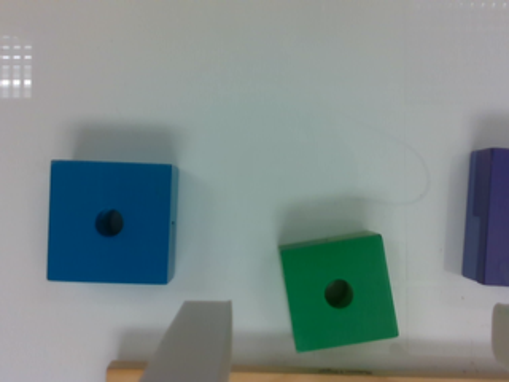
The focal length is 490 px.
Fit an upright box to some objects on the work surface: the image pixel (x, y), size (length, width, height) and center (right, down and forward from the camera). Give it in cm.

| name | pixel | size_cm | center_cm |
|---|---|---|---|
| blue block | [110, 222] | [7.0, 6.8, 2.9] | [-8.1, 1.8, 29.3] |
| green block | [338, 288] | [6.1, 5.8, 3.0] | [4.8, 5.7, 29.3] |

